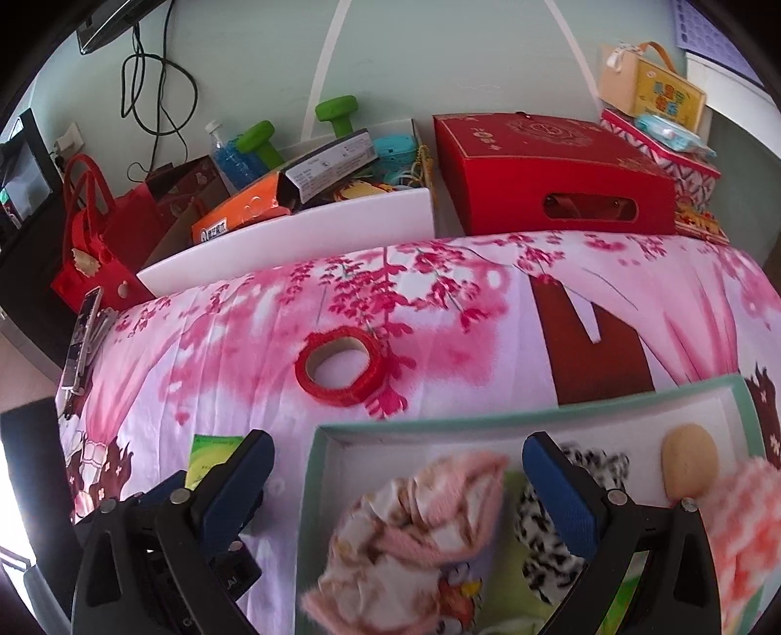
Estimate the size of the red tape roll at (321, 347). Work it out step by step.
True size ≈ 5.3 cm
Edges: (324, 403), (360, 328)
Size in pixels = √((360 - 324)² + (403 - 328)²) = 83 px
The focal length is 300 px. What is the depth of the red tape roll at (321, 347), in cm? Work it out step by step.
Depth = focal length × true size / size in pixels = 300 × 5.3 / 83 = 19.2 cm
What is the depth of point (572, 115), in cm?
36.9
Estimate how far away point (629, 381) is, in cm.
15.3
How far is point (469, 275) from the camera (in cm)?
22.4
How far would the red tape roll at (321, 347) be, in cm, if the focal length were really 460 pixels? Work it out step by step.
Depth = focal length × true size / size in pixels = 460 × 5.3 / 83 = 29.4 cm
